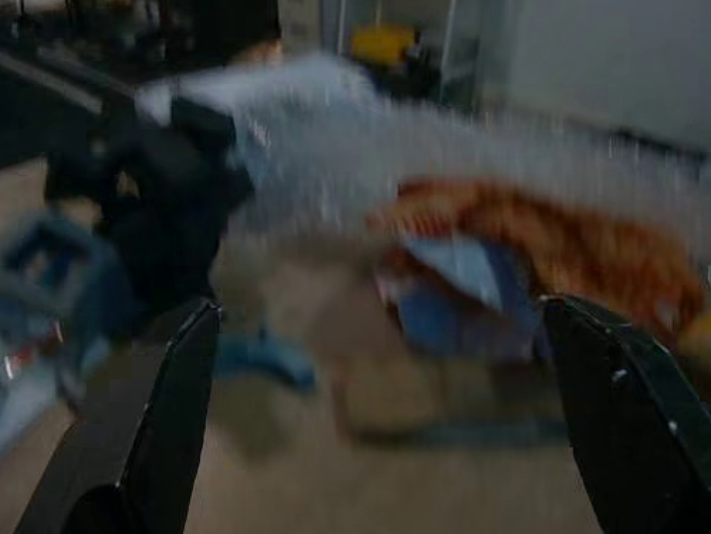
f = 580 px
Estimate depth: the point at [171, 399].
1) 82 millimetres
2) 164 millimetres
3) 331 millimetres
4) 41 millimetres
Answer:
1)
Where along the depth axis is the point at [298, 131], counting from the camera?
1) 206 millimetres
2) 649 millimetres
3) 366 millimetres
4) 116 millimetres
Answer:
3)
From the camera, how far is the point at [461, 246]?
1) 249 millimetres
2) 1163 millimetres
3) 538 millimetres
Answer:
1)
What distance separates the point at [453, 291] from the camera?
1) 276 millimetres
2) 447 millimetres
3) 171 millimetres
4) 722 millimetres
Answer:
1)
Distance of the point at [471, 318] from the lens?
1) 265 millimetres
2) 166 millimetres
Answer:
1)
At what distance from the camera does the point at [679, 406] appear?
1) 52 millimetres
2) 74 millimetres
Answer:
2)
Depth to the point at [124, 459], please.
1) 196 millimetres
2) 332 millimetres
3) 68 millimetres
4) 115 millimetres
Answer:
3)
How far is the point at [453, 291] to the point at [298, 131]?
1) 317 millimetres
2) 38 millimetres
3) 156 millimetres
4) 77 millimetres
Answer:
3)
